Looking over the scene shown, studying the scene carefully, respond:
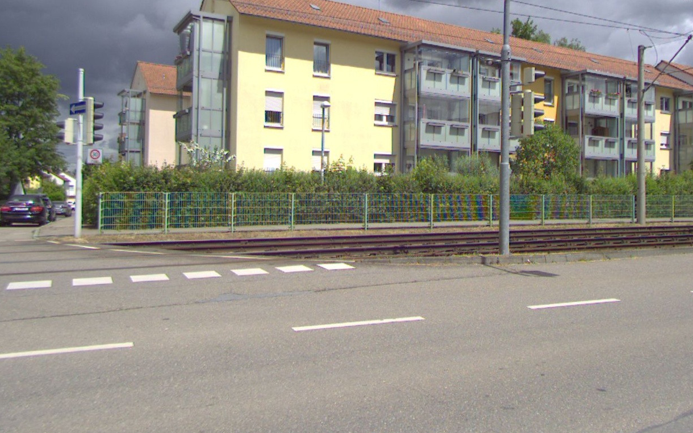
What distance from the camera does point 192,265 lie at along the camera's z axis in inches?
357

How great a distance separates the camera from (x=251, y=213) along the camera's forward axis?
60.9 ft

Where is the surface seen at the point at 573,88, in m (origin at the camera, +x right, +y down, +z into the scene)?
(15.19, -8.26, 37.12)

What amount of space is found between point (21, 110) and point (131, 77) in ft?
56.5

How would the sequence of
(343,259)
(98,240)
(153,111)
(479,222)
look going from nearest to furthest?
(343,259)
(98,240)
(479,222)
(153,111)

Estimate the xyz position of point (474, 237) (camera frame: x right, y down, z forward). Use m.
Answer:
(3.61, 0.56, 15.96)

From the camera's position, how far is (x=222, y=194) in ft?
58.9

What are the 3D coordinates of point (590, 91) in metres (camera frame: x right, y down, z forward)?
(15.23, -7.52, 34.69)

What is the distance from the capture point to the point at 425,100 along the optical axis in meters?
30.8

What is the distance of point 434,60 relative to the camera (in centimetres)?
2845

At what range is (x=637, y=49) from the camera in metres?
23.0

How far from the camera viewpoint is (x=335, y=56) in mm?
27862

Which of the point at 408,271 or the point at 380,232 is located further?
the point at 380,232

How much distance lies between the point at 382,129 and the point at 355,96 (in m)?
2.28

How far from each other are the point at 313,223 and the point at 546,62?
78.5 feet

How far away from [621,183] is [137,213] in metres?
21.4

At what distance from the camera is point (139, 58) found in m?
55.9

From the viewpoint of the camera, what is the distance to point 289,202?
54.6 feet

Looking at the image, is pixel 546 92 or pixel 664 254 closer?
pixel 664 254

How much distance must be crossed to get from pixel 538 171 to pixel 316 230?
39.4ft

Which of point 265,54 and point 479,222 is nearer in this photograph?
point 479,222

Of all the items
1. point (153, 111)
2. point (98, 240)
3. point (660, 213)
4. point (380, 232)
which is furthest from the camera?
point (153, 111)

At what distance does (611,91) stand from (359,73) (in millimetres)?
17774
